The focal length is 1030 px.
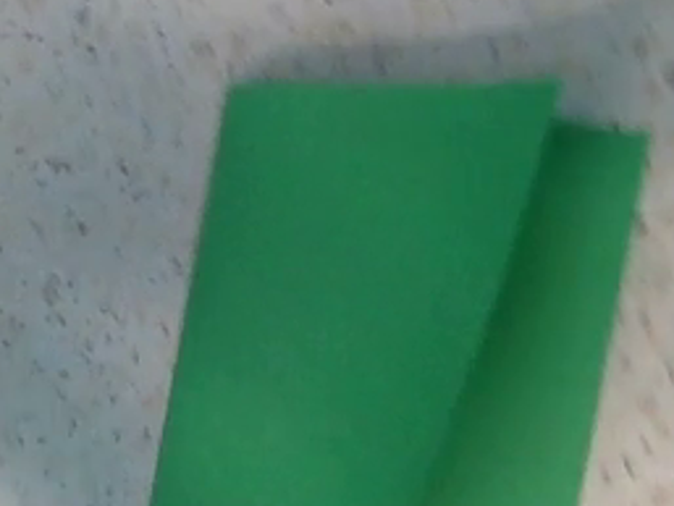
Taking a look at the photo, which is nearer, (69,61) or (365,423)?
(365,423)

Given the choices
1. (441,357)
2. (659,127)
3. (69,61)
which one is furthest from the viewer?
(69,61)

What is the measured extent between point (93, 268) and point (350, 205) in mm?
81

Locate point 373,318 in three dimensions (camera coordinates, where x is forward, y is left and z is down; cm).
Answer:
(21.1, -0.7, 1.4)

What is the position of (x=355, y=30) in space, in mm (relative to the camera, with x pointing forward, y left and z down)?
(217, -4, -46)

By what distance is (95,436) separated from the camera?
26.0cm

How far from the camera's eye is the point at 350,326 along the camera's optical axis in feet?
0.702

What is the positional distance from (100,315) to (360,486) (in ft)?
0.288

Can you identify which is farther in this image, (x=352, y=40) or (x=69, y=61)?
(x=69, y=61)

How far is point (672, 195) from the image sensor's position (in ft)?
0.583

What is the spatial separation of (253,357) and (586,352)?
0.253 feet

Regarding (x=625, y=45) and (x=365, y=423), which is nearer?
(x=625, y=45)

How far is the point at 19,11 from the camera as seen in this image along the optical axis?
282 millimetres

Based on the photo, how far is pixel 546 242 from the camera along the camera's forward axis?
0.190 m

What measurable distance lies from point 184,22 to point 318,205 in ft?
0.198

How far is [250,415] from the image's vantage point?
22.8 cm

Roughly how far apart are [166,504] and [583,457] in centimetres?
10.6

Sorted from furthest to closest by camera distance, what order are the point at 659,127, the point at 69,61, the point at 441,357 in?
the point at 69,61
the point at 441,357
the point at 659,127

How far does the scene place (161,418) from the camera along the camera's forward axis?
0.247 m

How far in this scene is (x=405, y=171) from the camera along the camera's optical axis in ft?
0.682

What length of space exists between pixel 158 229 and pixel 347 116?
0.060 meters

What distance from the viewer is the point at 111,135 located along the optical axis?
259mm

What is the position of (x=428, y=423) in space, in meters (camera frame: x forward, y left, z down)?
(0.202, -0.018, 0.034)
